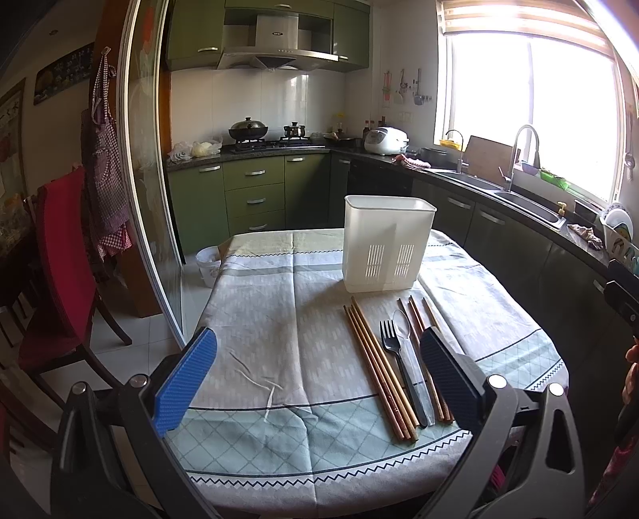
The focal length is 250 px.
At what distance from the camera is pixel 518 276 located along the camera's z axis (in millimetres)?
762

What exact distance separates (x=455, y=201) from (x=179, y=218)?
1.745 meters

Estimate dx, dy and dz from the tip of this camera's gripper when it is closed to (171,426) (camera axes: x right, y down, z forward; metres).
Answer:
(-0.052, 0.024, -0.070)

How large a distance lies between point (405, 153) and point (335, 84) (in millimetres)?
1208

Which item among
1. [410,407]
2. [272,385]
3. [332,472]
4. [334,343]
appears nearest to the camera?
[332,472]

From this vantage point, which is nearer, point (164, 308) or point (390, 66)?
point (164, 308)

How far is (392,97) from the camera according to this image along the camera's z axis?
1.714 m

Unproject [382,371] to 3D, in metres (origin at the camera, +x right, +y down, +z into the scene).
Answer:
(0.082, 0.139, 0.281)

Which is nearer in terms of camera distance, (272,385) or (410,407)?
(410,407)

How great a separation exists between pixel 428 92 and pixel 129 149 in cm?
192.7

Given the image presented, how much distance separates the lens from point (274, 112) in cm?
195.6

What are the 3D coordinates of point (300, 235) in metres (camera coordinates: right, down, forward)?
(-0.043, -0.067, 0.616)

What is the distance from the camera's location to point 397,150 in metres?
1.581

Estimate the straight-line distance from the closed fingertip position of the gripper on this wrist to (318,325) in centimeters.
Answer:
23.4

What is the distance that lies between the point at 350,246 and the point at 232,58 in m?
1.907

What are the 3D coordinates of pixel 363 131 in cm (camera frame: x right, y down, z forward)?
(42.2, -120.4, 202.1)

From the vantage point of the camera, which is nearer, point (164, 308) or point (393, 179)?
point (164, 308)

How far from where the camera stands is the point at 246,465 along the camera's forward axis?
17.5cm

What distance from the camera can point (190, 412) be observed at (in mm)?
218

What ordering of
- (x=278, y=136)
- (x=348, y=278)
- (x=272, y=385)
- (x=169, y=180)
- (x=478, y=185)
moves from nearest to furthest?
(x=272, y=385), (x=348, y=278), (x=478, y=185), (x=169, y=180), (x=278, y=136)

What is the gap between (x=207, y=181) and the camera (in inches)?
60.40

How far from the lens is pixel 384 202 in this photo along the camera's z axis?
0.395 metres

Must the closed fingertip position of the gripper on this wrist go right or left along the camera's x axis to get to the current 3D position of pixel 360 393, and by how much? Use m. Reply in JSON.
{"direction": "right", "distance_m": 0.052}

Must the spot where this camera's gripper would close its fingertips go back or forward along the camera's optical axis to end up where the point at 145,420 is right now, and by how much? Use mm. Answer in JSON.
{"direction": "back", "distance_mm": 84}

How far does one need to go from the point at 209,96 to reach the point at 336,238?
6.454 ft

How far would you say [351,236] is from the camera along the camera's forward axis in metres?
0.367

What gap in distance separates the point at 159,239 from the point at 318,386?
1.149 metres
